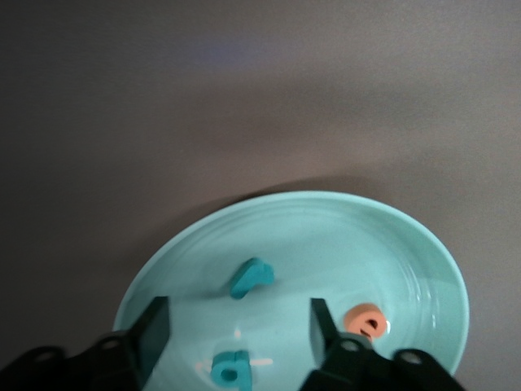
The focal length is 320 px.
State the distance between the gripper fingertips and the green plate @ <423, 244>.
Around 10.3 centimetres, I'd say.
